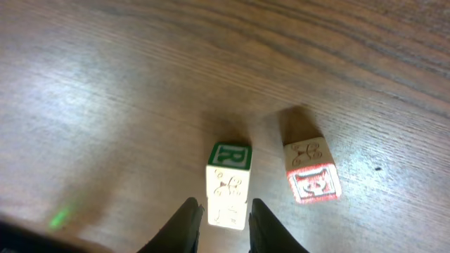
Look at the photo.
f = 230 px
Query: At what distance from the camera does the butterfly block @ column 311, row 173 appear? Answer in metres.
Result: 0.143 metres
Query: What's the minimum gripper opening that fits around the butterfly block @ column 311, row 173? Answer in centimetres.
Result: 2.9 centimetres
